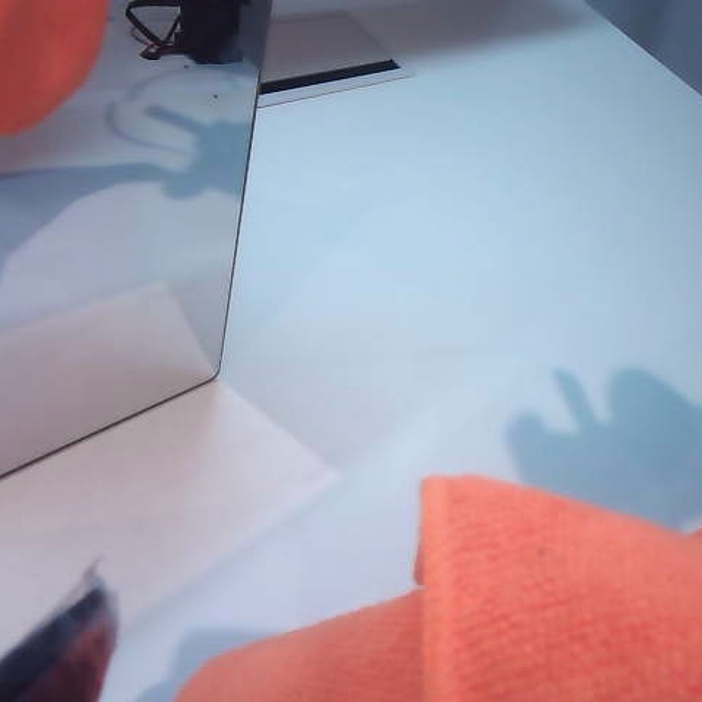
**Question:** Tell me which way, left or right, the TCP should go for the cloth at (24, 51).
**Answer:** Left.

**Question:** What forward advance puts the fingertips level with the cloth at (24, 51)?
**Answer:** 14.4 centimetres.

